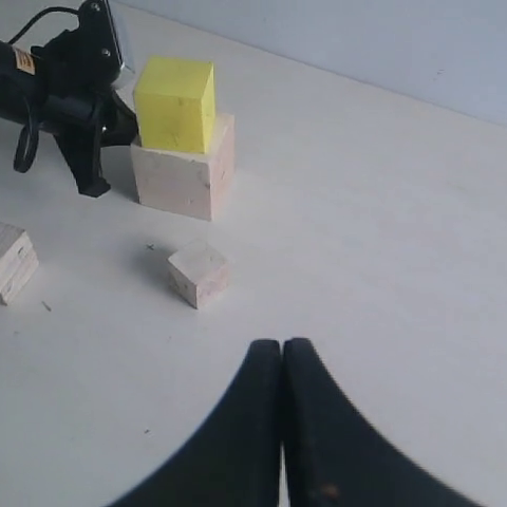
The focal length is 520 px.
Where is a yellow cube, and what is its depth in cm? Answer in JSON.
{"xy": [174, 92], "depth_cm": 44.9}
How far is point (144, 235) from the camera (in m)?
0.525
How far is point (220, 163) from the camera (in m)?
0.513
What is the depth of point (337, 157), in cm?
62.0
